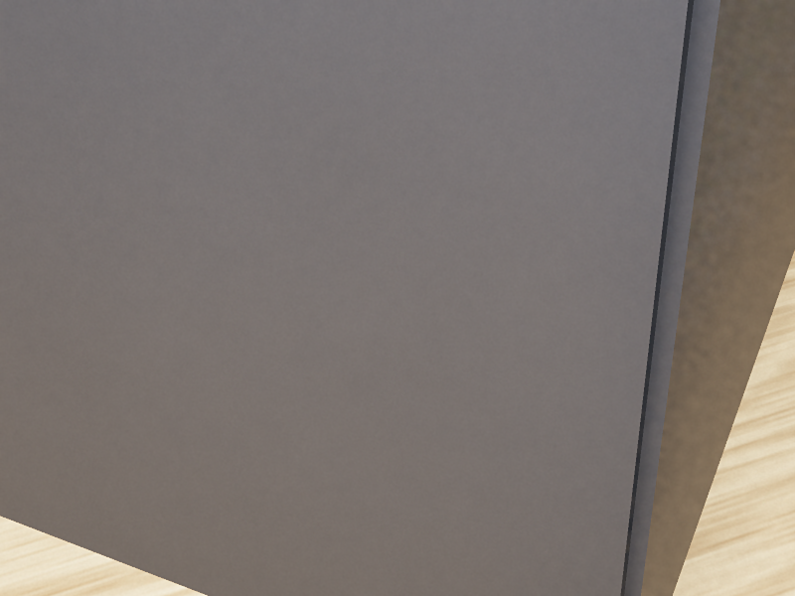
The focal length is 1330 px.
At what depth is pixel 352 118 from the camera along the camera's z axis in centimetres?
21.4

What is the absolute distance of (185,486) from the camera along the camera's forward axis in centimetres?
32.4

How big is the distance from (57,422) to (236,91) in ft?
0.456

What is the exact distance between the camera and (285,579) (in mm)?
336

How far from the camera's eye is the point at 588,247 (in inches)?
8.33

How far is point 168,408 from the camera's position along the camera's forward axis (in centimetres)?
30.2

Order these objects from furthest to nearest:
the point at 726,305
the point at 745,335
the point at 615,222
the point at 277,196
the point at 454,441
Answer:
the point at 745,335 > the point at 726,305 > the point at 454,441 > the point at 277,196 > the point at 615,222

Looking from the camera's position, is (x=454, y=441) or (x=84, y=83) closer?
(x=84, y=83)

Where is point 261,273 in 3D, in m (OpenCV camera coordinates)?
(-0.026, -0.005, 0.253)

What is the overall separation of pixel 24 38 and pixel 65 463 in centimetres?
14.1

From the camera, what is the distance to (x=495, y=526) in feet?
0.913

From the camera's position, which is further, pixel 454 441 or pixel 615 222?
pixel 454 441

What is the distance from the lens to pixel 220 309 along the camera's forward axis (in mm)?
267

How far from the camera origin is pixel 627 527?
10.19 inches

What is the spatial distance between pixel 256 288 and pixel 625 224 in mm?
81

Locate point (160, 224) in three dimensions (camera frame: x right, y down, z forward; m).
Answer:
(-0.046, -0.014, 0.256)

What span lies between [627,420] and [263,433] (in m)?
0.090

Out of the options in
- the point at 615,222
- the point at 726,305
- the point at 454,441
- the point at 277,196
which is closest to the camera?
the point at 615,222

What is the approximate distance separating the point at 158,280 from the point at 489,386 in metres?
0.072

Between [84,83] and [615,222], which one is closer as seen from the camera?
[615,222]

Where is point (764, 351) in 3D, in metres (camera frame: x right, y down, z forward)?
(0.114, 0.016, 0.412)

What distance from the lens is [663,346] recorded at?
22.5 centimetres

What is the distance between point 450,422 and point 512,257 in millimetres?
51
